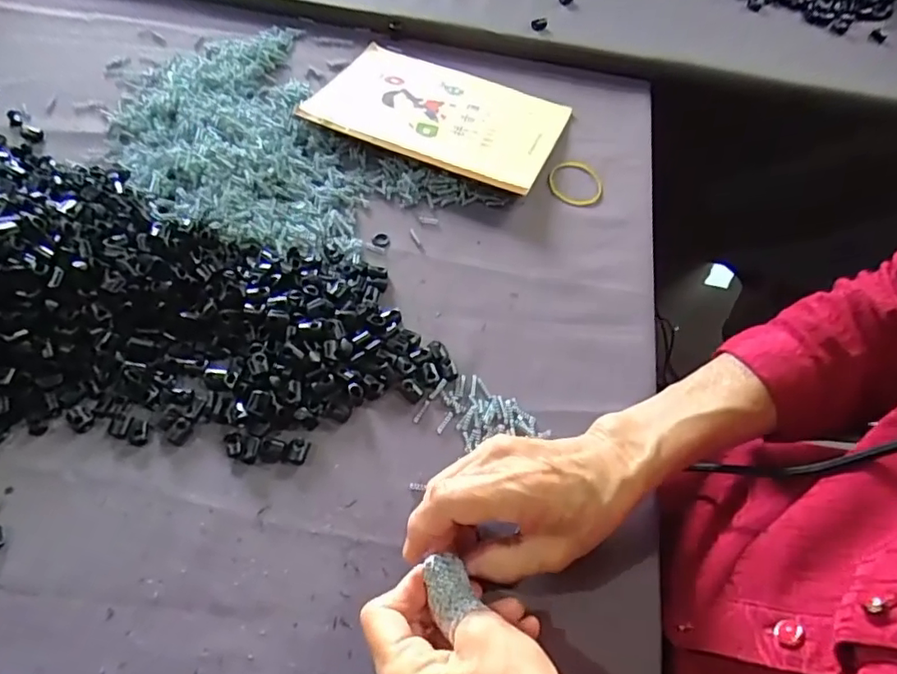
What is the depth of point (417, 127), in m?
0.509
